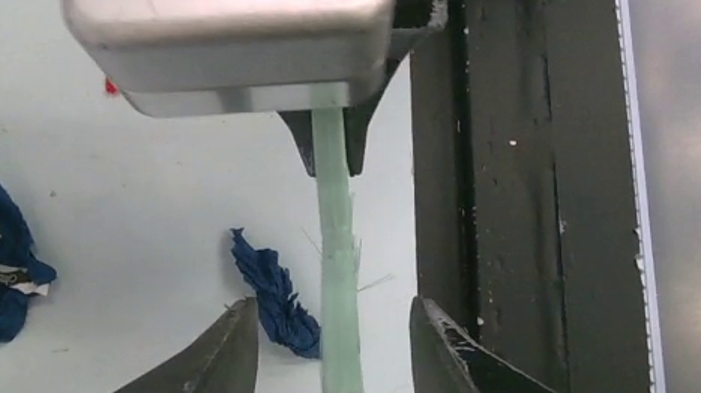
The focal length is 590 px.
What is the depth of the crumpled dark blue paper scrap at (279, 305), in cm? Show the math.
True span ≈ 9.8 cm
Endpoints: (236, 228), (308, 358)
Span in pixels = √((308 − 236)² + (358 − 228)²) = 149 px
Distance from the camera = focal length × true span / span in pixels = 590 × 9.8 / 149 = 38.8 cm
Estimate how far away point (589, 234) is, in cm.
41.3
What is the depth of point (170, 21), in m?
0.077
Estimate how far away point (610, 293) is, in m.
0.408
